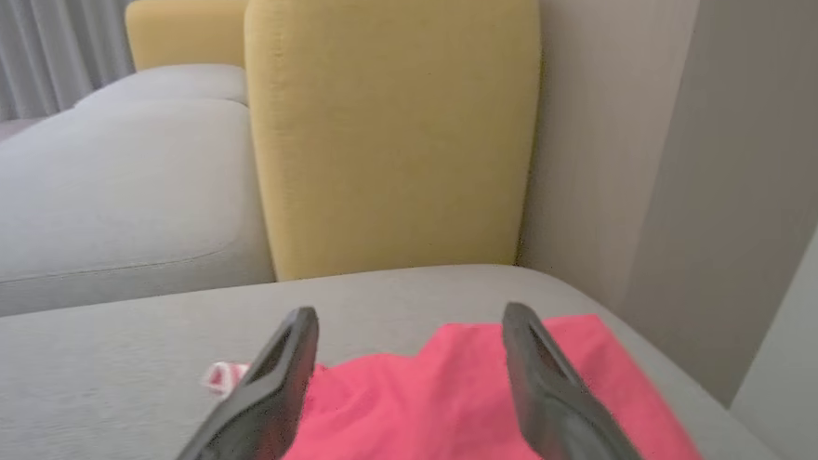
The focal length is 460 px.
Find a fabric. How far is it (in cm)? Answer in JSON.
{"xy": [391, 15], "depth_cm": 41.4}
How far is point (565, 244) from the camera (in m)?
0.518
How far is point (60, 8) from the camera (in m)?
2.842
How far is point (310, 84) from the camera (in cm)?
42.7
